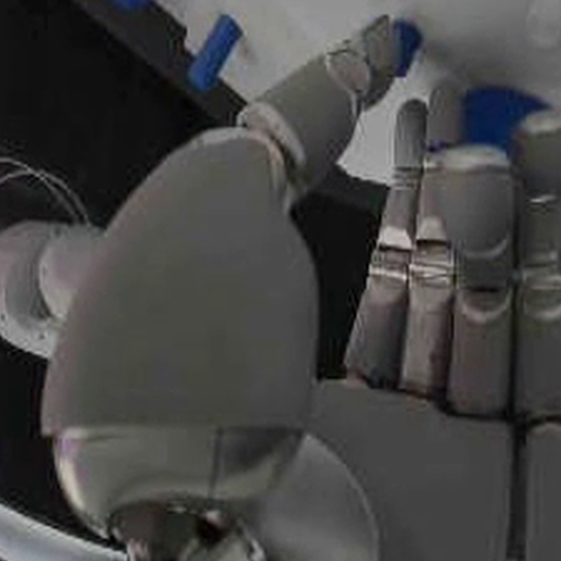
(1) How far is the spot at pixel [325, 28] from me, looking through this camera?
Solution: ~14.8 centimetres
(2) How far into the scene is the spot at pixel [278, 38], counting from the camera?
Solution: ~16.9 centimetres
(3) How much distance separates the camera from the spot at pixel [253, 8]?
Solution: ~15.7 centimetres
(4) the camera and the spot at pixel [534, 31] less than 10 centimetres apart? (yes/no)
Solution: yes
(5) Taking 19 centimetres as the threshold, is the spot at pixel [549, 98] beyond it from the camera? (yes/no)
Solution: no
